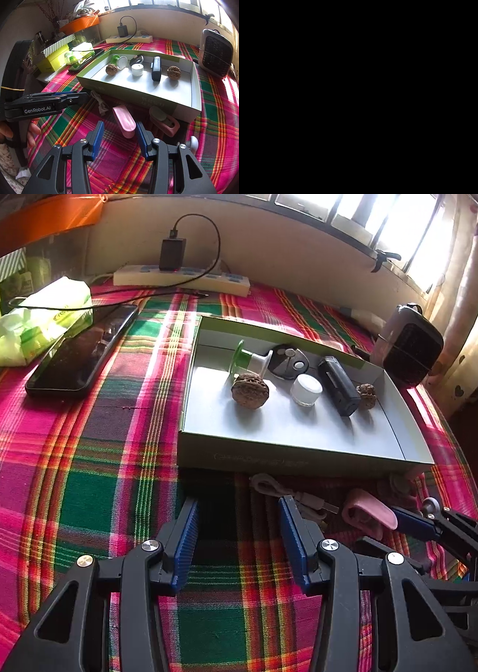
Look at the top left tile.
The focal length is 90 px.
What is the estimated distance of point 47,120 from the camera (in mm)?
171

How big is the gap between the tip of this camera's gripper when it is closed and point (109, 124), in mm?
18

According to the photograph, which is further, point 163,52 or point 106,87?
point 163,52

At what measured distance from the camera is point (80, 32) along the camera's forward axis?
396 mm

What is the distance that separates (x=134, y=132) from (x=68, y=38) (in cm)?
51.4

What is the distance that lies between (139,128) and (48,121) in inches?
8.08

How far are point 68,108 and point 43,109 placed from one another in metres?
0.11

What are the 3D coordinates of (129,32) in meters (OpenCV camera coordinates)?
(0.065, -0.416, 0.453)

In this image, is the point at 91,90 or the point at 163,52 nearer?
the point at 91,90

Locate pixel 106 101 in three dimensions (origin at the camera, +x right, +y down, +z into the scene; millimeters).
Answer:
(-23, 4, 169)

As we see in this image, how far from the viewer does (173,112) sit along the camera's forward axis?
11.1 centimetres

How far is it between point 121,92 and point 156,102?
0.06m

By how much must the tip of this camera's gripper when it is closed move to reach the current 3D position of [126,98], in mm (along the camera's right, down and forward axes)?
(11, -38, 20)

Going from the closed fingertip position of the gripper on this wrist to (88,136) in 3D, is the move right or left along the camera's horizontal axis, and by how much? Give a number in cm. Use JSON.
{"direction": "left", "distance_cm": 3.2}

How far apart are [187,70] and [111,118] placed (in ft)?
0.69

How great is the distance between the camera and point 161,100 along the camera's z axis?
108 millimetres

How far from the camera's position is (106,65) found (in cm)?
25.6

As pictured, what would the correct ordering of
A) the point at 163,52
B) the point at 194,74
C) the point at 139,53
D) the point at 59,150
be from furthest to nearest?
the point at 163,52
the point at 139,53
the point at 194,74
the point at 59,150

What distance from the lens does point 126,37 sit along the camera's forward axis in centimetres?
38.5

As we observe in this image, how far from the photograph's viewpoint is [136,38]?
0.36 meters

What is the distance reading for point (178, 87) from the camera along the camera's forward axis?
0.15 metres

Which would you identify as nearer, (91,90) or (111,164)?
(111,164)

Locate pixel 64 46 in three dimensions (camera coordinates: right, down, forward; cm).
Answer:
(-28.3, -28.1, 35.8)

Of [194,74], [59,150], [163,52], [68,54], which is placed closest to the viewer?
[59,150]

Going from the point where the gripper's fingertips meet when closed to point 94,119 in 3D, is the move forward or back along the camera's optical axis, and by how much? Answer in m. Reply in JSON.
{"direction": "forward", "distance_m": 0.021}

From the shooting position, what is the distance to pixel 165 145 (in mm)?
67

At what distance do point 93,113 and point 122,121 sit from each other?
0.07 metres
